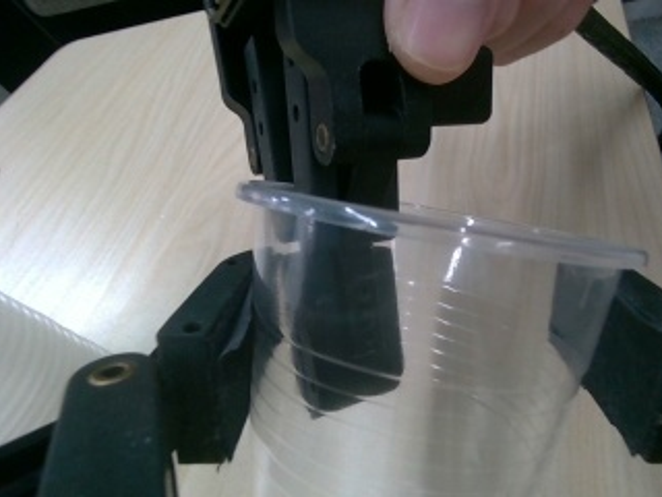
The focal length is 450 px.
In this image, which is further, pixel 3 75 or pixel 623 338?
pixel 3 75

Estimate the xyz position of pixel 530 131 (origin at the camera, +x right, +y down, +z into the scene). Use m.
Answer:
(0.107, -0.063, 0.232)

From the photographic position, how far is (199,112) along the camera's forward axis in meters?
0.364

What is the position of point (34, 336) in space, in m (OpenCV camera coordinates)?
(-0.112, 0.033, 0.179)

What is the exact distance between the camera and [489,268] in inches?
2.32

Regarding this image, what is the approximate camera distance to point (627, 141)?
20.6cm

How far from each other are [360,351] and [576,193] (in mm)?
178

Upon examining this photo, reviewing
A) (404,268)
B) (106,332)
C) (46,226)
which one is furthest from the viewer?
(46,226)

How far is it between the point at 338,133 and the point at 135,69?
46.1 cm

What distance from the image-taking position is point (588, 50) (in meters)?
0.256

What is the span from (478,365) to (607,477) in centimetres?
11.1

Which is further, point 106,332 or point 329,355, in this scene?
point 106,332

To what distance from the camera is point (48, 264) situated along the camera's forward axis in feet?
1.004

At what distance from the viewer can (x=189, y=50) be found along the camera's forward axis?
1.471 feet

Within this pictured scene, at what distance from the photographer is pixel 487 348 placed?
62 mm

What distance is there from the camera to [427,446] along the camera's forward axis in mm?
67

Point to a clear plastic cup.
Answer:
[491, 342]
